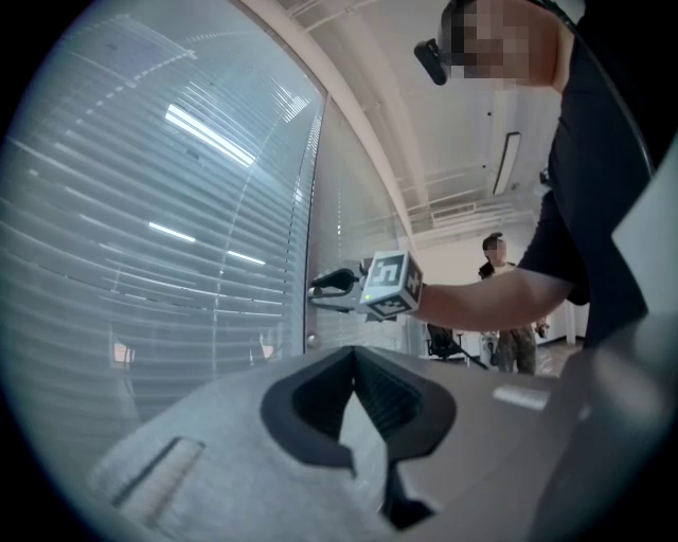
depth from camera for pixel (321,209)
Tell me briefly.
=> Approximately 0.451 metres.
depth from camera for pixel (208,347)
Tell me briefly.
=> Approximately 0.168 metres.
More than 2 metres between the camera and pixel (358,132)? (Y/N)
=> N
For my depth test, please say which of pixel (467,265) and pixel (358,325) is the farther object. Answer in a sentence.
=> Pixel (467,265) is more distant.
